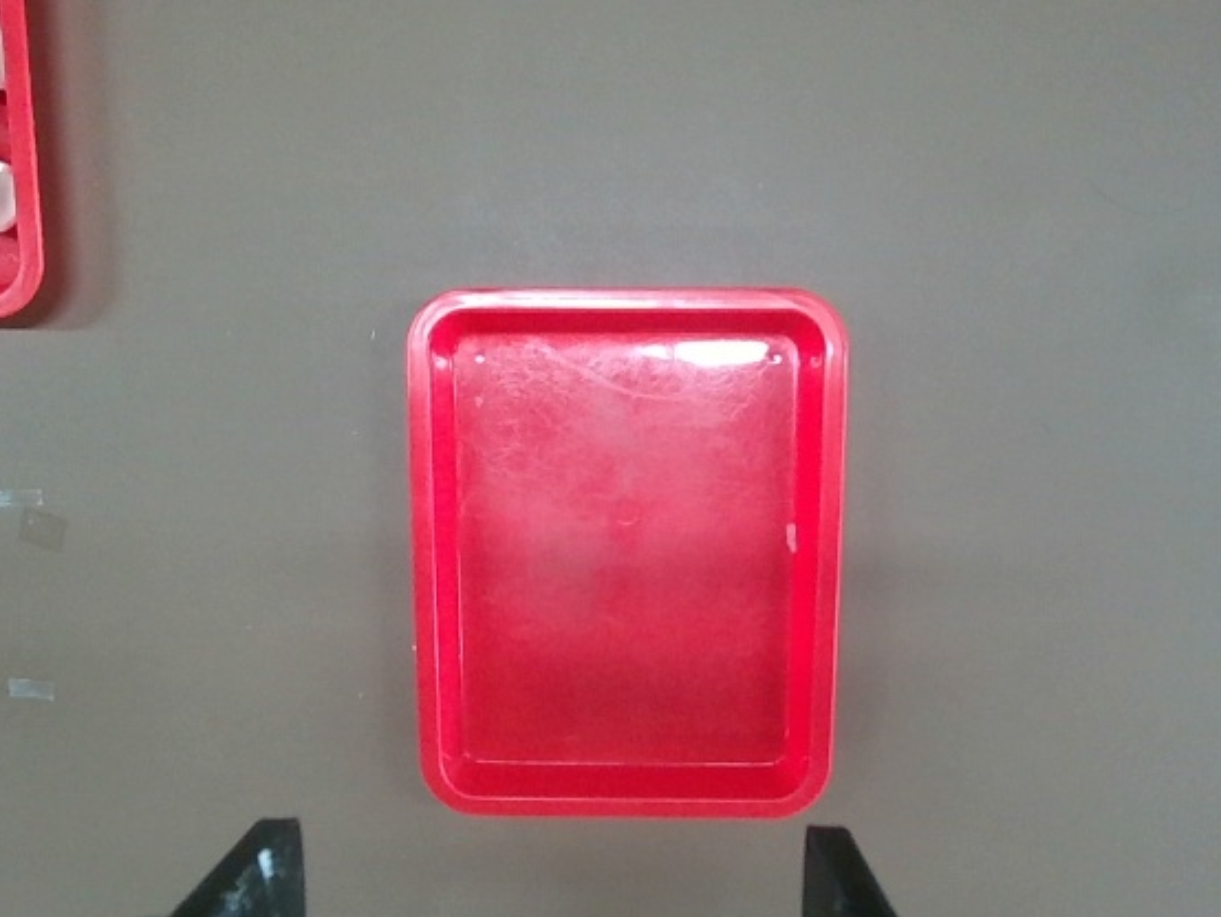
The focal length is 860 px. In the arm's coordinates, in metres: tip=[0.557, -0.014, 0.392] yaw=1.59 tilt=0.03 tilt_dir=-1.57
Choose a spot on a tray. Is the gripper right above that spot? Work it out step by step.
Tray: pixel (629, 450)
Spot straight below the gripper: (613, 553)
Offset right in the image: about 0.010 m
Offset up in the image: about 0.067 m
Image right, in the arm's axes = (cos(yaw), sin(yaw)) = (cos(1.59), sin(1.59)) = (-0.019, 1.000)
Image up, in the arm's axes = (-sin(yaw), cos(yaw)) = (-1.000, -0.019)
Move = offset right * image right + offset up * image up = 0.010 * (-0.019, 1.000) + 0.067 * (-1.000, -0.019) = (-0.067, 0.009) m
Goal = tip + move = (0.557, -0.014) + (-0.067, 0.009) = (0.490, -0.005) m
Length of the move = sqrt((-0.067)^2 + 0.009^2) = 0.068 m
Lined up (within 0.02 m)? 0.068 >= 0.02, so no
